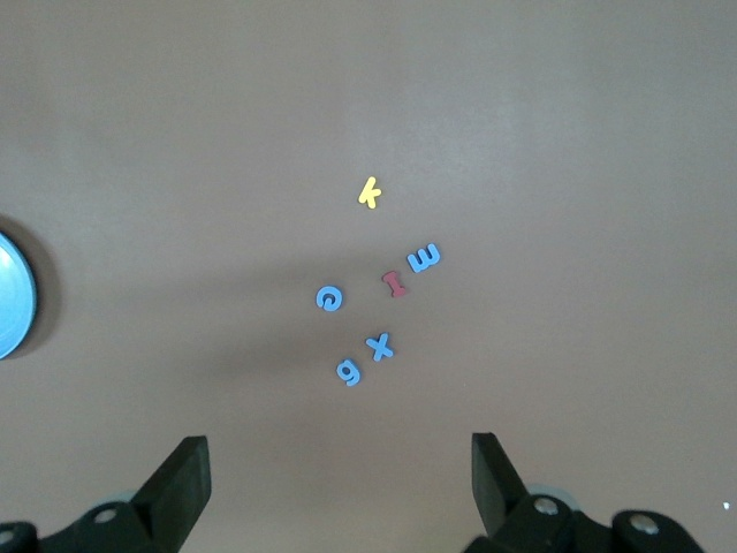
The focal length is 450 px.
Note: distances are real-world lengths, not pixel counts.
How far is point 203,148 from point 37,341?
0.349 metres

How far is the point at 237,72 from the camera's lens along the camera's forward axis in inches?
20.65

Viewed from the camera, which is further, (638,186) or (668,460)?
(668,460)

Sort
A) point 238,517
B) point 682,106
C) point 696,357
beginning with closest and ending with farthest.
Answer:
point 682,106
point 696,357
point 238,517

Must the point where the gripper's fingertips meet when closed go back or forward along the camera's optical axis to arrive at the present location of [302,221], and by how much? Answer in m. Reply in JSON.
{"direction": "forward", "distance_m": 0.389}

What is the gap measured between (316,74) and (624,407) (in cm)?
57.0

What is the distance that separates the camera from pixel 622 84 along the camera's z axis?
0.510m

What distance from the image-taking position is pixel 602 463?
589mm

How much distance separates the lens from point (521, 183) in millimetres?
534

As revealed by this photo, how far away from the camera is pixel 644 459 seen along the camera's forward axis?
58.6cm

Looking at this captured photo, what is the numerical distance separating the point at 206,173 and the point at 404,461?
1.492 ft

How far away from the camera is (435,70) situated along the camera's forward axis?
1.694 ft

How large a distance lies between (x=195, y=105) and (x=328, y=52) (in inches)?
6.78

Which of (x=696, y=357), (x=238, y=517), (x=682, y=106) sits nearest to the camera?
(x=682, y=106)

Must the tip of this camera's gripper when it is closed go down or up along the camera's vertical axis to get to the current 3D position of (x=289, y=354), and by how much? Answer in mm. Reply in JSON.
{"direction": "down", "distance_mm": 40}

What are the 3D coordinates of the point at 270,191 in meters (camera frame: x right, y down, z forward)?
(-0.124, -0.106, 0.548)

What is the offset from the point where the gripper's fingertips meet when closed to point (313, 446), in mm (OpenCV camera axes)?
(-67, 168, 440)

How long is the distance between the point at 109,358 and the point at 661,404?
730 mm

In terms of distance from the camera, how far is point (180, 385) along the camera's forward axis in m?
0.596

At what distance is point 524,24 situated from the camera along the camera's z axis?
50.4cm

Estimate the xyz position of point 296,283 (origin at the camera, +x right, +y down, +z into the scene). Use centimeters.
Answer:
(-9.5, 0.7, 56.7)

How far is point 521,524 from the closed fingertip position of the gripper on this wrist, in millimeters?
79

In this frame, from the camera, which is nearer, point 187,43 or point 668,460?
point 187,43

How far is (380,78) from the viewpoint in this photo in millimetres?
520

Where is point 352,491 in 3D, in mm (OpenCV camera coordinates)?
(-25, 294, 613)

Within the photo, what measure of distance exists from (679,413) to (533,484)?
21.0 centimetres
